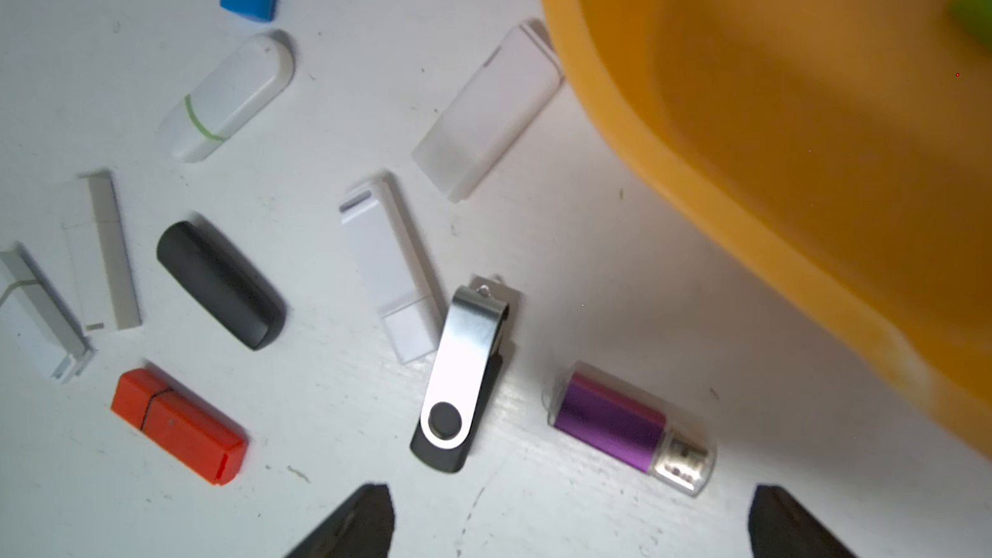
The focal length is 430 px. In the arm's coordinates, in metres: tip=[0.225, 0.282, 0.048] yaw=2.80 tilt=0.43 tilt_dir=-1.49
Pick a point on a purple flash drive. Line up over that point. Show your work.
Purple flash drive: at (598, 415)
Where the gripper would land: (581, 438)
Gap right in the picture ≈ 0.005 m
Gap up in the picture ≈ 0.007 m
Picture right, in the arm's axes = (cos(yaw), sin(yaw)) = (cos(2.80), sin(2.80)) = (-0.942, 0.335)
Picture up, in the arm's axes = (-sin(yaw), cos(yaw)) = (-0.335, -0.942)
Move = gap right × picture right + gap up × picture up = 0.005 × (-0.942, 0.335) + 0.007 × (-0.335, -0.942) = (-0.007, -0.005) m
Target = tip + move = (0.225, 0.282) + (-0.007, -0.005) = (0.218, 0.277) m
Length of the move = √((-0.007)² + (-0.005)²) = 0.009 m
Lined up already (within 0.02 m)? 0.009 < 0.02, so yes
